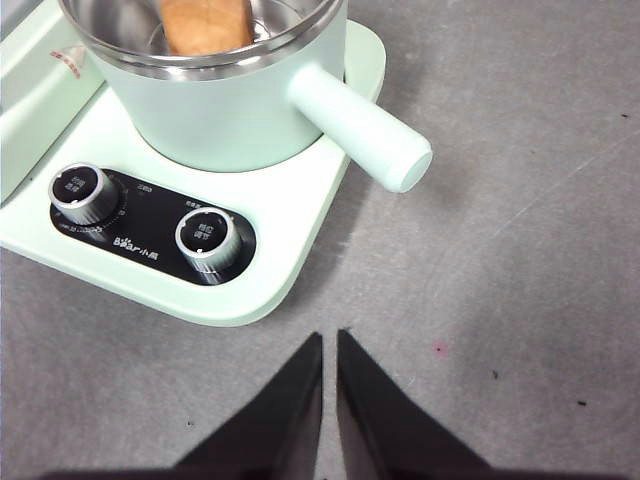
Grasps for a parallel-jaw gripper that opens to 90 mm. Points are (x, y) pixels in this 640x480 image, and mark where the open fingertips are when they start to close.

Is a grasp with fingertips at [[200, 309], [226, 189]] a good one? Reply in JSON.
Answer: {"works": false, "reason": "blocked"}

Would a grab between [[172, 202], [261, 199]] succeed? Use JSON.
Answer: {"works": false, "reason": "misses"}

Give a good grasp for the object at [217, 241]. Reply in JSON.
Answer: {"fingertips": [[161, 239], [263, 250]]}

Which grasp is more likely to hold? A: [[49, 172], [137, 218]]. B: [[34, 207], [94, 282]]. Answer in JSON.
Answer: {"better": "A", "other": "slips"}

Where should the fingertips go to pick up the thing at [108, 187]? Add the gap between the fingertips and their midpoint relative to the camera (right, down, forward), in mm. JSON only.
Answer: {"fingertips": [[58, 165], [123, 232]], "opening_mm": 72, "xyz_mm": [-149, -25, 283]}

